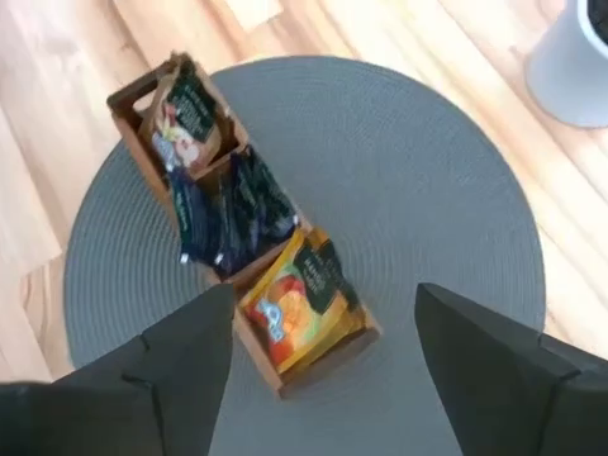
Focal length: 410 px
Comparing the round grey mat at (446,202) and the brown wooden tray at (269,367), the more distant object is the round grey mat.
In the depth comparison of the spot at pixel (155,38) and the spot at pixel (565,308), the closer one is the spot at pixel (565,308).
From the viewpoint of this photo, the spot at pixel (18,355) is 31.2 centimeters away.
In this photo, of the spot at pixel (464,214) and the spot at pixel (541,430), the one closer to the camera is the spot at pixel (541,430).
The depth of the spot at pixel (550,298) is 30.7 centimeters.
